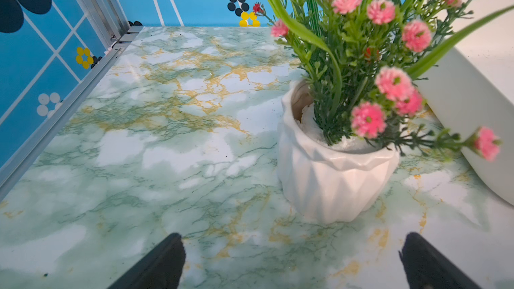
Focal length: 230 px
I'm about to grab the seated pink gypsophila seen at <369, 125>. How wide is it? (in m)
0.010 m.

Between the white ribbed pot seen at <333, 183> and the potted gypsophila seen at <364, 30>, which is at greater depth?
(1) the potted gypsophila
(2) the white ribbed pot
2

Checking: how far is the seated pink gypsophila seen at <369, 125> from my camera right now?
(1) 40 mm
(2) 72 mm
2

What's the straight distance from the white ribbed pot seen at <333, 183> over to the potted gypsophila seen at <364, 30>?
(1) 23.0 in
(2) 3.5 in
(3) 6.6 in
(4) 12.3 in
2

